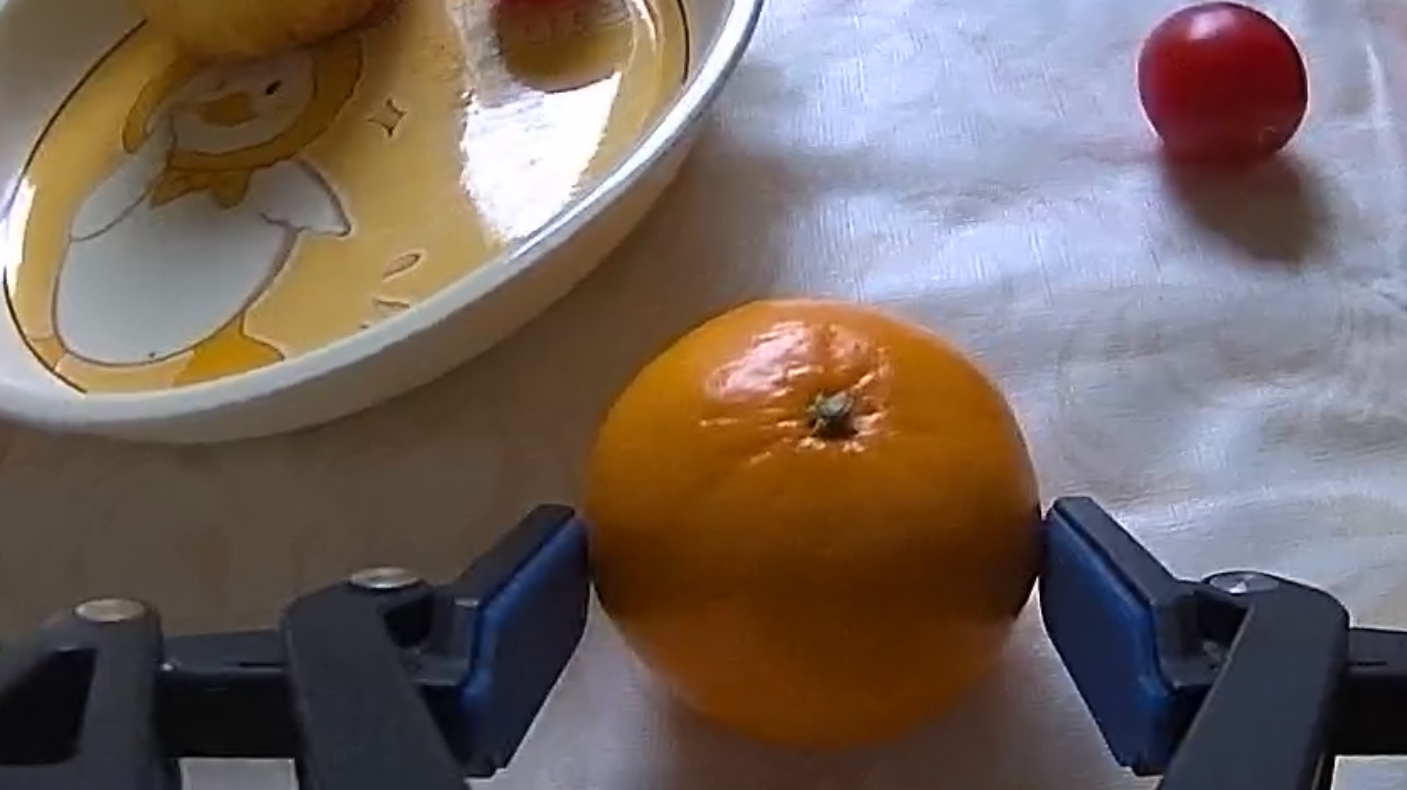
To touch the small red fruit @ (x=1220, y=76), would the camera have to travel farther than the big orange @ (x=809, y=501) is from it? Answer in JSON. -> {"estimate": "yes"}
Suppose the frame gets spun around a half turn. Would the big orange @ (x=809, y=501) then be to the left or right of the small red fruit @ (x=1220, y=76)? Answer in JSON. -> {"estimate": "right"}
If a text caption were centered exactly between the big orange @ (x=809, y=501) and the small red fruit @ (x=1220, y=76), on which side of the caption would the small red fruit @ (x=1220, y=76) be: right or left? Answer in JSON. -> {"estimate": "right"}
